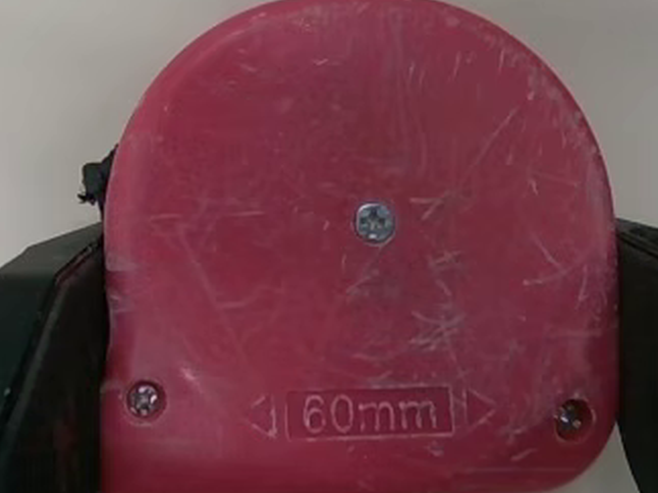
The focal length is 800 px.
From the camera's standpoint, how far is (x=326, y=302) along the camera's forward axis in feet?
0.276

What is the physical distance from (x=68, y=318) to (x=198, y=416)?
17 millimetres

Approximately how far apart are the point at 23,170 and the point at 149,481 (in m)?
0.040

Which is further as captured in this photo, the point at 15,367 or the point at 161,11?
the point at 161,11

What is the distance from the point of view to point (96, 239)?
0.089 meters

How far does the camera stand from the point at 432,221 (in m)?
0.086

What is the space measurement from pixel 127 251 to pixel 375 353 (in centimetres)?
2.8

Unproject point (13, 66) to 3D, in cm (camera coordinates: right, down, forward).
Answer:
(-4.0, -2.3, 9.8)

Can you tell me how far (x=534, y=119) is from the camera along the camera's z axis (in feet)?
0.289

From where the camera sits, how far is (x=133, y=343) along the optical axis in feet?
0.274

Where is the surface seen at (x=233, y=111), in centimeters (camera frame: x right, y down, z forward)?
(-1.0, -1.5, 8.5)

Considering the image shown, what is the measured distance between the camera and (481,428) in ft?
0.279

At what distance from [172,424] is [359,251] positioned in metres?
0.026

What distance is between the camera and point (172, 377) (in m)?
0.083

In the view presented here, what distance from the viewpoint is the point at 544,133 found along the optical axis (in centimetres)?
8.8

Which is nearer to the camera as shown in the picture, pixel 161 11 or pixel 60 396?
pixel 60 396

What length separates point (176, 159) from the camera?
0.085 meters

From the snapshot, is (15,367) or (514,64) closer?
(15,367)

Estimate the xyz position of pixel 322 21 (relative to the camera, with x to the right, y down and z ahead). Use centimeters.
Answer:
(-0.1, -2.5, 8.7)
